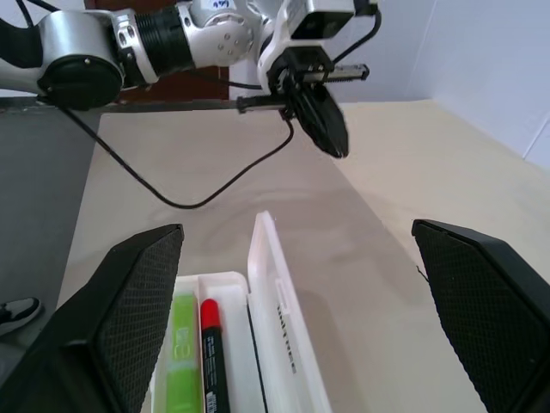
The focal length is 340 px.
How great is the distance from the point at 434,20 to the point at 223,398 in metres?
0.93

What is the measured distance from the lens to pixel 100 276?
6.7cm

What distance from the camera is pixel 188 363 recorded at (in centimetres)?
27.9

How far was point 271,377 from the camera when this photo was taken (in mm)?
284

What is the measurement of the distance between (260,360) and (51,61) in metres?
0.30

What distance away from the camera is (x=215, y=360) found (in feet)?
0.91

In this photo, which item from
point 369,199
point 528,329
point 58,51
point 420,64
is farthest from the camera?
point 420,64

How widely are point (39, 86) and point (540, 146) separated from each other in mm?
783

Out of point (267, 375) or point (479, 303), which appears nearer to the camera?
point (479, 303)

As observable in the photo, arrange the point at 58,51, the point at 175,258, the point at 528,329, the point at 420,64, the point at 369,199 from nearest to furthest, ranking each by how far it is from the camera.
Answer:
1. the point at 528,329
2. the point at 175,258
3. the point at 58,51
4. the point at 369,199
5. the point at 420,64

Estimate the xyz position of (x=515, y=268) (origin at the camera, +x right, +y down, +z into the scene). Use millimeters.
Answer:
(49, 12, 67)

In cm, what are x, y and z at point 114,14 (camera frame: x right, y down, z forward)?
(-13.6, -16.9, 29.7)

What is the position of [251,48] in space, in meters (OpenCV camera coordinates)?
(-0.018, -0.154, 0.333)

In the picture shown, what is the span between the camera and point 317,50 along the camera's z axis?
288mm

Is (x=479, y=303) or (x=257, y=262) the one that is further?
(x=257, y=262)

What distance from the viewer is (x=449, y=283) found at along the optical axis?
3.24 inches

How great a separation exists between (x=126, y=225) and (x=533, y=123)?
74.1 cm

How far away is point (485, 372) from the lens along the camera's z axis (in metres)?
0.07

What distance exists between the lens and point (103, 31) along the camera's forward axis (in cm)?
29.0

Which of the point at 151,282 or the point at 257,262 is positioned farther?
the point at 257,262

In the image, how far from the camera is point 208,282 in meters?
0.35

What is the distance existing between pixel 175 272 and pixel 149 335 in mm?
24

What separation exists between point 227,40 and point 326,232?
246 millimetres
